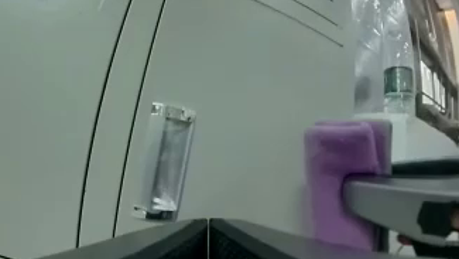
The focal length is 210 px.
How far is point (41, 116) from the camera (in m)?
0.16
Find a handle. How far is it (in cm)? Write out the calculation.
Location: (168, 136)
Endpoints: (144, 159), (185, 166)
Size in pixels = √((185 − 144)² + (166 − 159)²) = 42 px
Physical size ≈ 3.8 cm
Distance from the camera = focal length × physical size / size in pixels = 210 × 3.8 / 42 = 19.0 cm
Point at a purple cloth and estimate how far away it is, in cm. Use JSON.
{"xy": [341, 149], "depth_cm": 12.8}
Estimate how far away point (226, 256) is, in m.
0.09
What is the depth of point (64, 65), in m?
0.17
